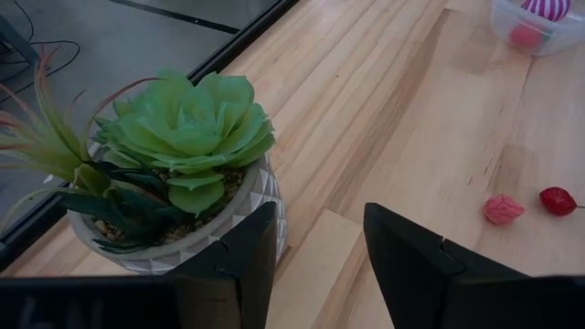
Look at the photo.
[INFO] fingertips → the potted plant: 83 millimeters
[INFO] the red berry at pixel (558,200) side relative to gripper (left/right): right
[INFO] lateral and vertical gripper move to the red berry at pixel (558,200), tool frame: right: 222 millimeters, then down: 60 millimeters
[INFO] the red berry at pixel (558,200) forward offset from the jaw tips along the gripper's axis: 138 millimeters
